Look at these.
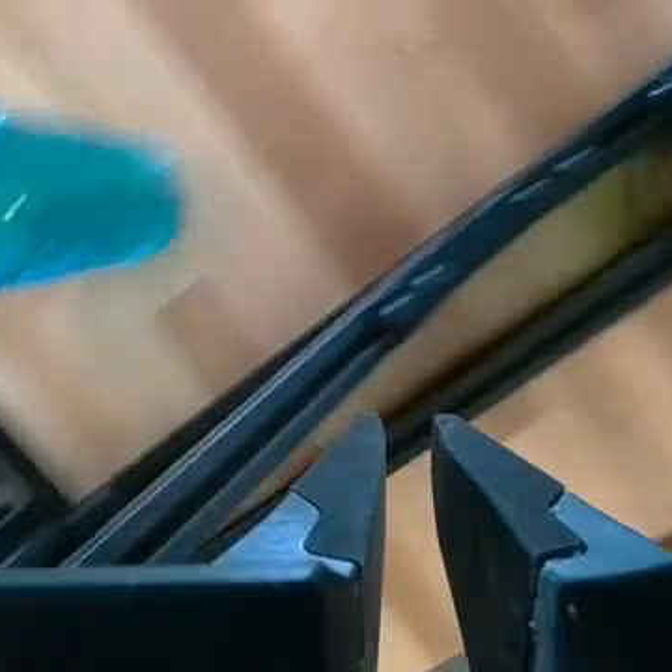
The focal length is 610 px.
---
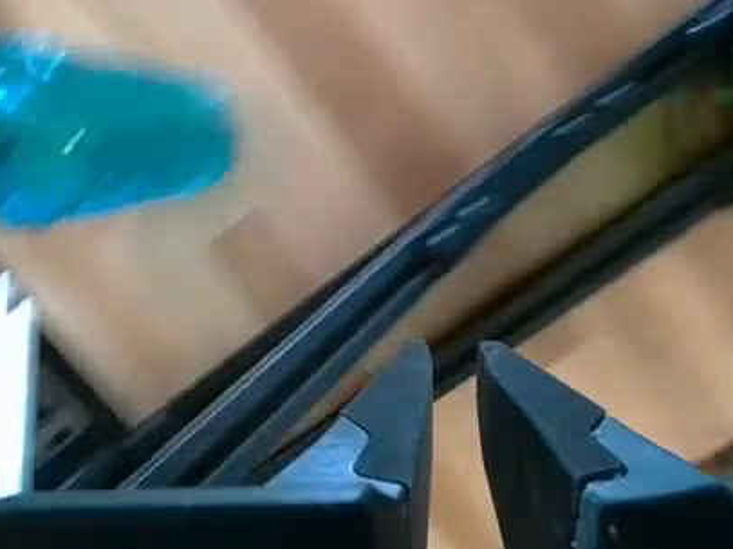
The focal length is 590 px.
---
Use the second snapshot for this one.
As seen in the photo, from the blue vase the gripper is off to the right.
